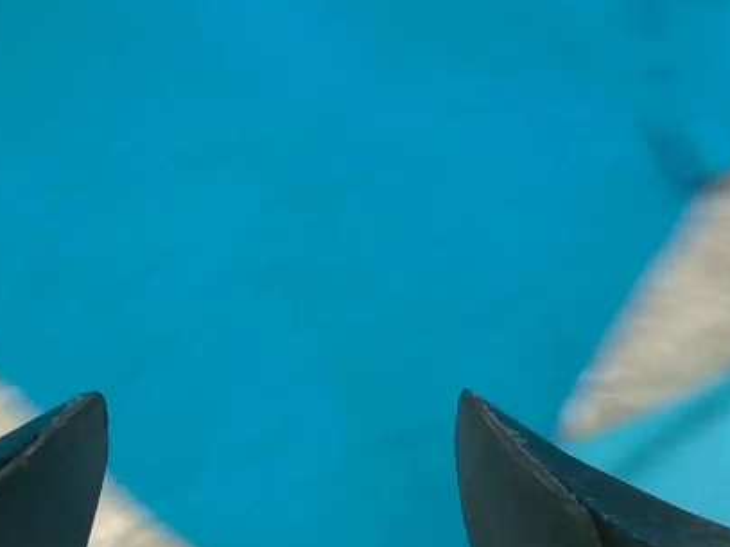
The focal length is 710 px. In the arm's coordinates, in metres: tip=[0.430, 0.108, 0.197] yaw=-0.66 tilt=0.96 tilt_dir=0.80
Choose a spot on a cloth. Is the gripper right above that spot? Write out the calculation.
Cloth: pixel (275, 174)
Where the gripper would land: (235, 392)
Offset right in the picture ≈ 0.018 m
Offset up in the picture ≈ 0.103 m
Picture right, in the arm's axes = (cos(yaw), sin(yaw)) = (cos(-0.66), sin(-0.66)) = (0.790, -0.613)
Picture up, in the arm's axes = (-sin(yaw), cos(yaw)) = (0.613, 0.790)
Move = offset right × picture right + offset up × picture up = 0.018 × (0.790, -0.613) + 0.103 × (0.613, 0.790) = (0.077, 0.070) m
Goal = tip + move = (0.430, 0.108) + (0.077, 0.070) = (0.507, 0.178) m
Distance to move = √(0.077² + 0.070²) = 0.104 m
Lined up (within 0.02 m)? 0.104 ≥ 0.02, so no
